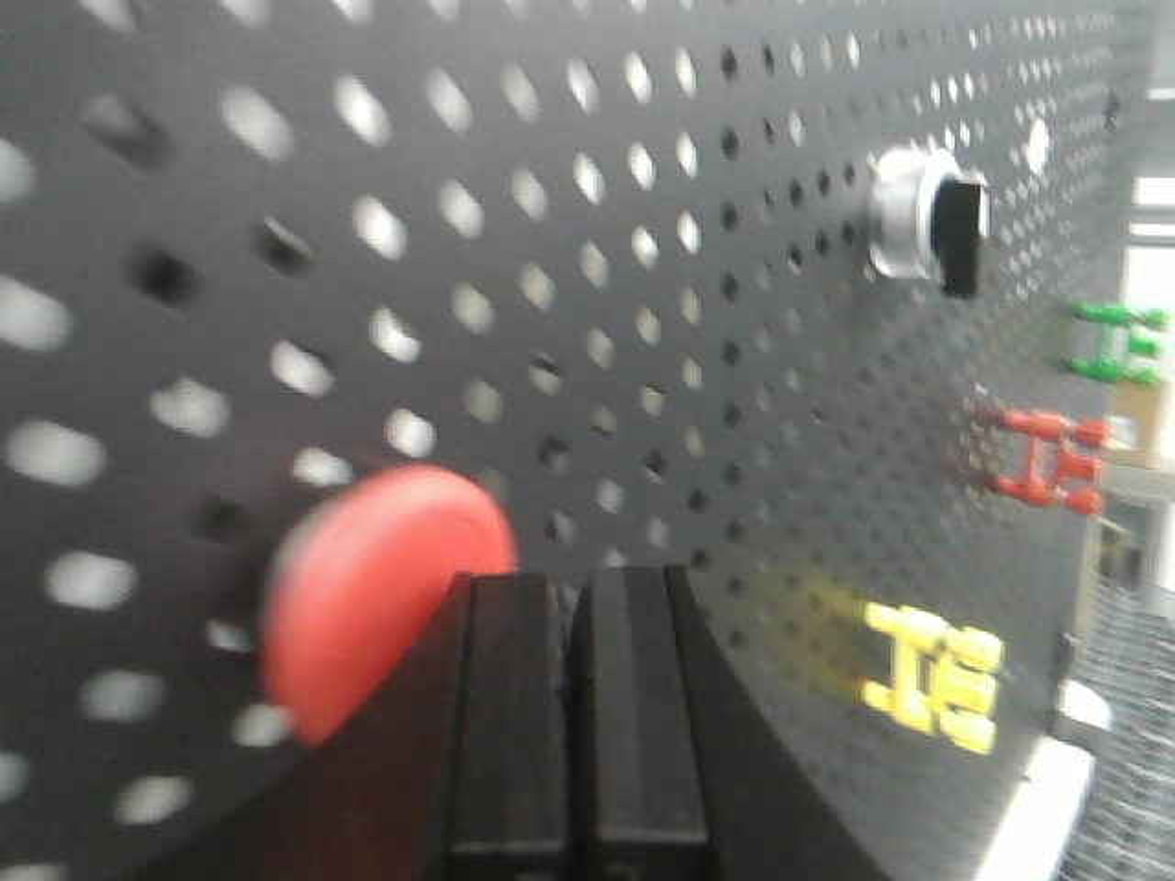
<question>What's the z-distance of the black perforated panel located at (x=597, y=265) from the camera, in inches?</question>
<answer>6.5 in</answer>
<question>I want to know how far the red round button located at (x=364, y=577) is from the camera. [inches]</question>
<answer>4.6 in</answer>
